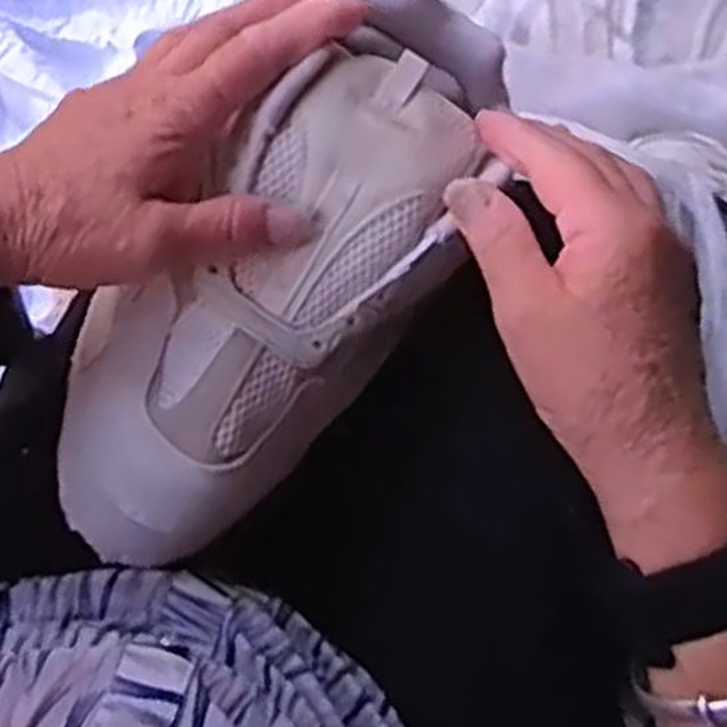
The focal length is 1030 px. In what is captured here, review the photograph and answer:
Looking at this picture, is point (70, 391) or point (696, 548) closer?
point (696, 548)

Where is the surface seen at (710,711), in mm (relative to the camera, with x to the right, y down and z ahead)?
(104, 104, 335)

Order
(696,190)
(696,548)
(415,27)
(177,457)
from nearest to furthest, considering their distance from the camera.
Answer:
(696,548), (177,457), (415,27), (696,190)

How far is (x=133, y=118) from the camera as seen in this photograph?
0.352 metres

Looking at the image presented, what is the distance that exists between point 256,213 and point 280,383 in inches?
2.62

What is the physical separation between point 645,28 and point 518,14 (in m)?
0.096

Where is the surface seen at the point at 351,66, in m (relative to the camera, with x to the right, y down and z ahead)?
(-0.004, -0.110, 0.375)

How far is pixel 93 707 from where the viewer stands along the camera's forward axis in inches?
13.25

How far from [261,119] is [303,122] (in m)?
0.015

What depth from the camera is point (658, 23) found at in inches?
30.29

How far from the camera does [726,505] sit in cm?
33.9

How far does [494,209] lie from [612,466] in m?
0.097

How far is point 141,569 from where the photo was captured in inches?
16.12

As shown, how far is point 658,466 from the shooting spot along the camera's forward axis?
1.110ft

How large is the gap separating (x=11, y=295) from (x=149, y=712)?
0.159 m

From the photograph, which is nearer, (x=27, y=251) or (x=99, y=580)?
(x=27, y=251)

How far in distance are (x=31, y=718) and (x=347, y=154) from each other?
0.703 feet

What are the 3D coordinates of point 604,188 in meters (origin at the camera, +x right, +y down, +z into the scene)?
(0.082, -0.061, 0.355)

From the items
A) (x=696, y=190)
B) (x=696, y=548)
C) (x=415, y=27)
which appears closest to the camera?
(x=696, y=548)

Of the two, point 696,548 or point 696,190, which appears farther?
point 696,190

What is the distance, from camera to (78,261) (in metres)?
0.346

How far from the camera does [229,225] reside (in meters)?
0.358

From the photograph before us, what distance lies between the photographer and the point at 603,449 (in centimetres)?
34.3
